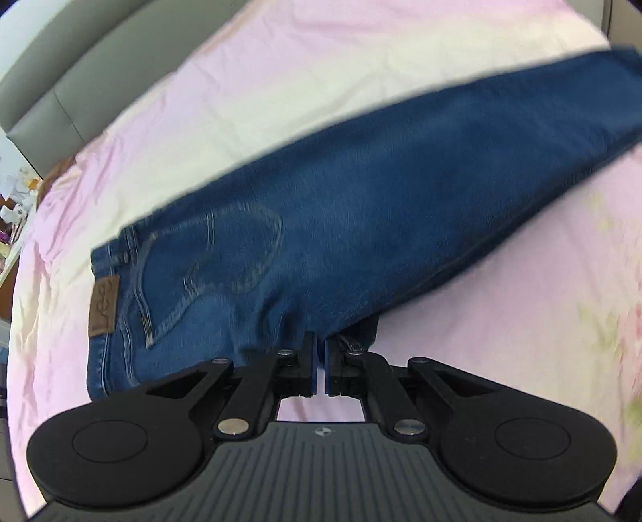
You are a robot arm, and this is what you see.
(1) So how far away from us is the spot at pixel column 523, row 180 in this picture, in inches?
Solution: 7.5
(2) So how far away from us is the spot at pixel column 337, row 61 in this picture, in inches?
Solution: 14.2
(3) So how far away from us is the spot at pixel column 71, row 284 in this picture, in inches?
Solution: 13.6
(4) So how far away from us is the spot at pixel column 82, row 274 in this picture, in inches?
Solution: 13.4
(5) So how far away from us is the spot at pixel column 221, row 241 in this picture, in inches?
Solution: 9.6
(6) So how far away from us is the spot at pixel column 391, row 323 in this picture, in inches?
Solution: 7.4
